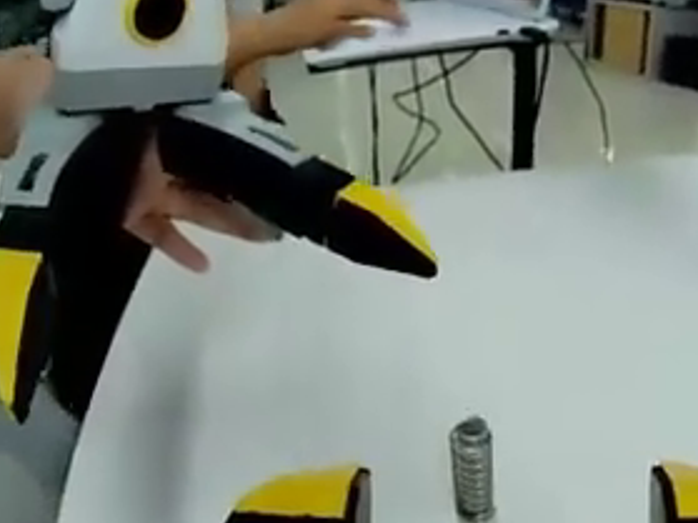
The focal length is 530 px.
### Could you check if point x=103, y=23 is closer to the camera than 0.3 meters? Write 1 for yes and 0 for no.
1

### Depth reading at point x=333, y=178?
Its depth is about 0.212 meters.

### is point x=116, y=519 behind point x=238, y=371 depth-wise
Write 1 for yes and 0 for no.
0

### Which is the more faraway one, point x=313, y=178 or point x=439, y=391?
Probably point x=439, y=391.

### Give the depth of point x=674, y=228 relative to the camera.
Maybe 0.389 meters.

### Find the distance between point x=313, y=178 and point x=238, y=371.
Just about 0.151 meters.

